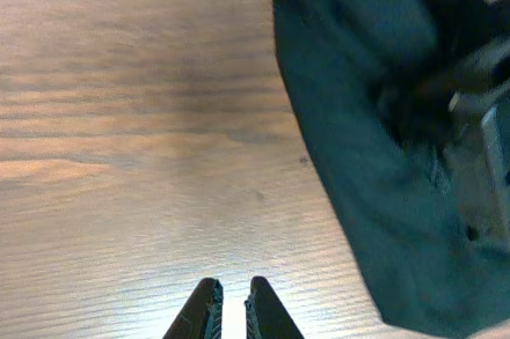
The dark fabric at (450, 286) closer than 0.3 m to the fingertips? Yes
